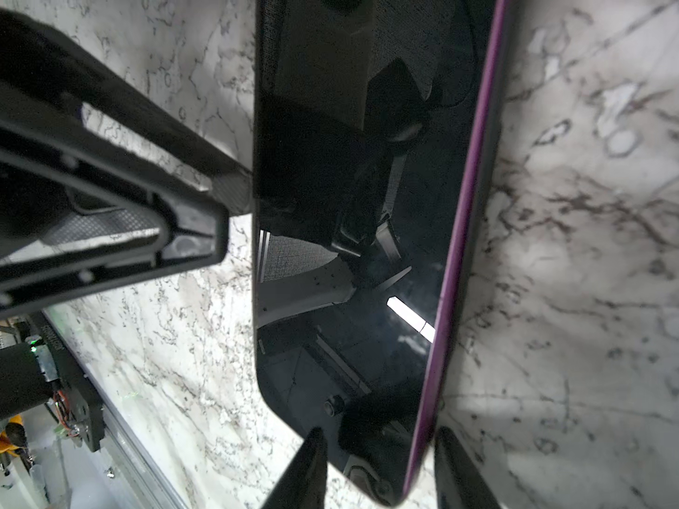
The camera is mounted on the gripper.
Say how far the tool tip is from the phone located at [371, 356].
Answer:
approx 2.5 cm
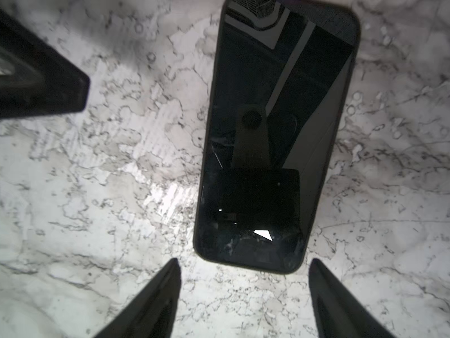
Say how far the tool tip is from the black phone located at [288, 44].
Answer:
approx 11.9 cm
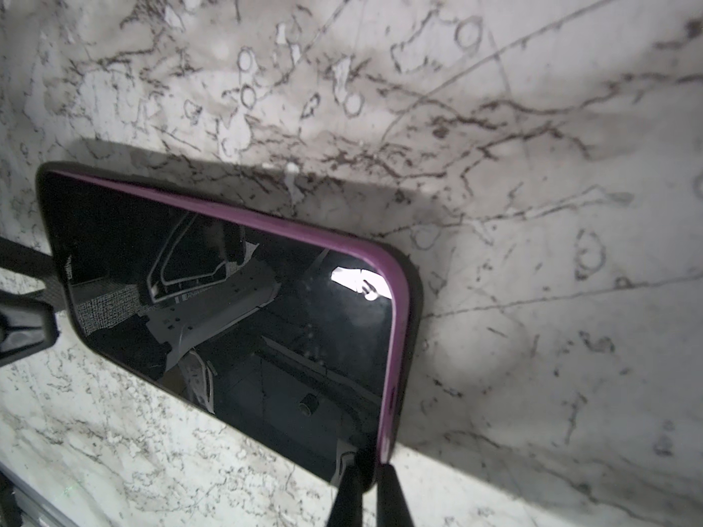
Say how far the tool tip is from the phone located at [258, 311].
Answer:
approx 5.6 cm
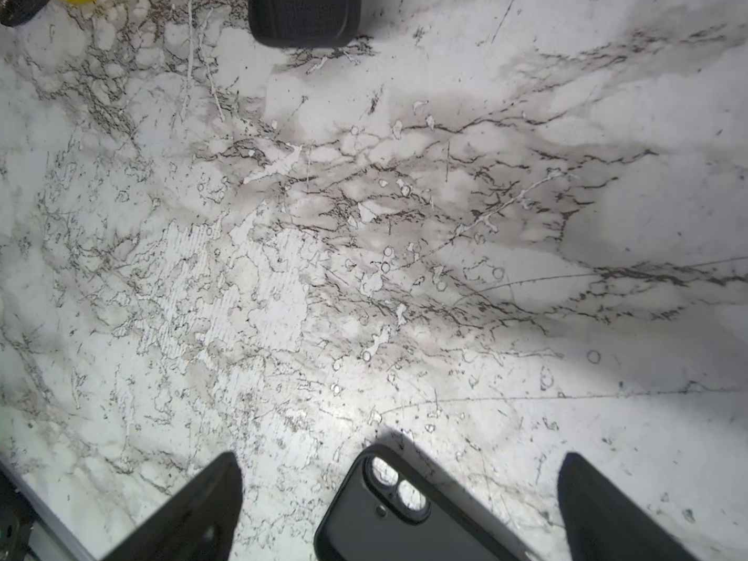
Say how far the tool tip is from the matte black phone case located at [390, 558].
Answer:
approx 12.6 cm
